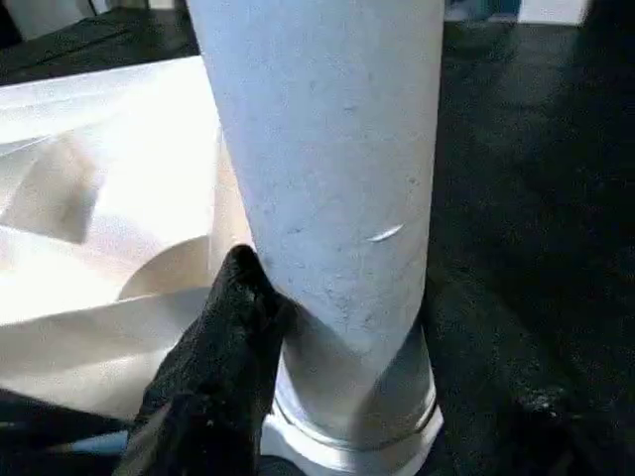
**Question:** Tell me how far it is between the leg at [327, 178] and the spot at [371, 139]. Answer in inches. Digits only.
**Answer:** 0.4

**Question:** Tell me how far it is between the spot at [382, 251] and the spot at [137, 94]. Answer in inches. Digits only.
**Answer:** 15.3

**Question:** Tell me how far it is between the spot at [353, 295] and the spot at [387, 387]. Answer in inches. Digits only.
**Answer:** 1.3

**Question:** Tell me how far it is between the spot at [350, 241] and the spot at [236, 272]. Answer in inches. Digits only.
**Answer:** 1.2

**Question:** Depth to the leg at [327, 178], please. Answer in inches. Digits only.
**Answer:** 2.8

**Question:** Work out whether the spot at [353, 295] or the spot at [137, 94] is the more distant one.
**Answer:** spot at [137, 94]

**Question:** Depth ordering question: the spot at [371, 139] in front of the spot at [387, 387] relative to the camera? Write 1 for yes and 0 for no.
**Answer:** 1

